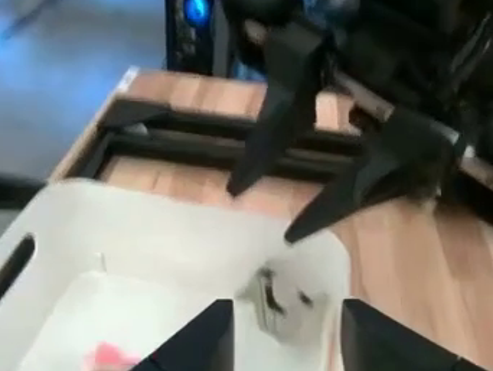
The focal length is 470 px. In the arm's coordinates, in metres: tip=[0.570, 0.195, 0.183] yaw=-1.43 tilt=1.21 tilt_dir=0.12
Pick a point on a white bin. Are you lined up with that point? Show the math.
White bin: at (140, 254)
Going straight down, the gripper lands: below the picture
Offset right in the picture ≈ -0.077 m
Offset up in the picture ≈ 0.168 m
Picture right, in the arm's axes = (cos(yaw), sin(yaw)) = (cos(-1.43), sin(-1.43)) = (0.140, -0.990)
Picture up, in the arm's axes = (-sin(yaw), cos(yaw)) = (0.990, 0.140)
Move = offset right × picture right + offset up × picture up = -0.077 × (0.140, -0.990) + 0.168 × (0.990, 0.140) = (0.156, 0.100) m
Goal = tip + move = (0.570, 0.195) + (0.156, 0.100) = (0.726, 0.295) m
Length of the move = √(0.156² + 0.100²) = 0.185 m
Lined up (within 0.02 m)? 0.185 ≥ 0.02, so no
